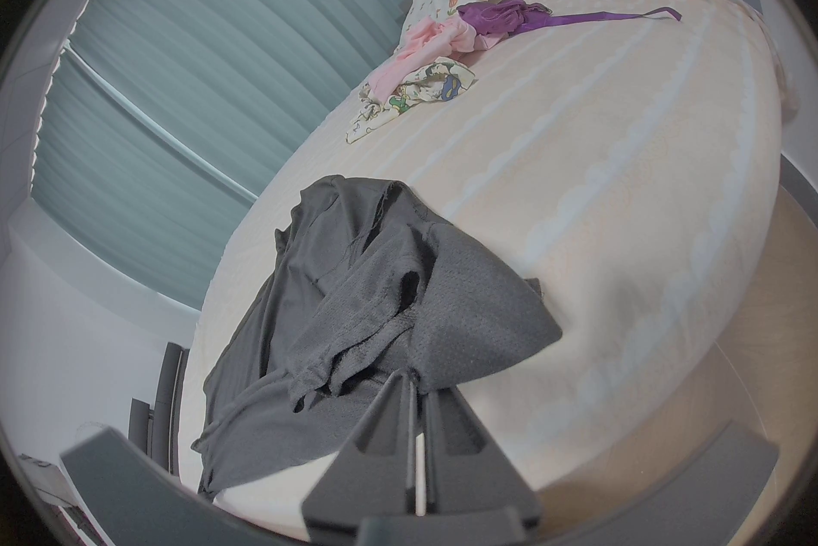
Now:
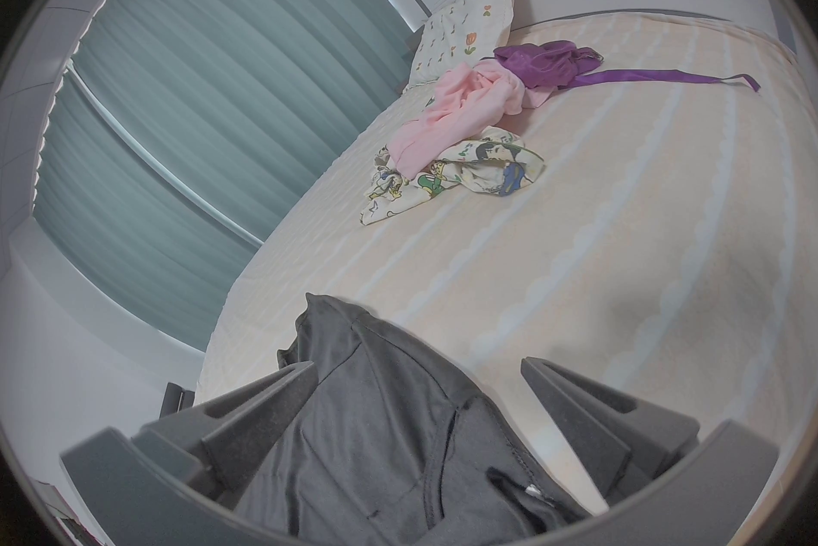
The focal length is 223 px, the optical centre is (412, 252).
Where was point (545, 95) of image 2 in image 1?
[496, 39]
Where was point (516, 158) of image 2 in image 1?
[450, 71]
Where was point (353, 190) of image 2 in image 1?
[343, 128]
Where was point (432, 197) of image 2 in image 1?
[400, 114]
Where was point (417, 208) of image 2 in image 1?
[388, 123]
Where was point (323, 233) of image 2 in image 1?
[316, 162]
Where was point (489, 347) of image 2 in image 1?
[419, 173]
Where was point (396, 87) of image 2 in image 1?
[388, 48]
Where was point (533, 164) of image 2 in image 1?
[463, 75]
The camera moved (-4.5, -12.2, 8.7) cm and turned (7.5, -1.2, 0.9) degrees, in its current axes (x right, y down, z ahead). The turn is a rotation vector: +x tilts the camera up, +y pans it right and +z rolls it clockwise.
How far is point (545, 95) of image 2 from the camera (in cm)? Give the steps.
Same point in image 1: (496, 39)
Lens distortion: too large to triangulate
Depth by eye ≈ 26.5 cm
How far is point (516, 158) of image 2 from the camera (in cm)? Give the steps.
Same point in image 1: (450, 71)
Lens distortion: too large to triangulate
Depth by eye ≈ 19.1 cm
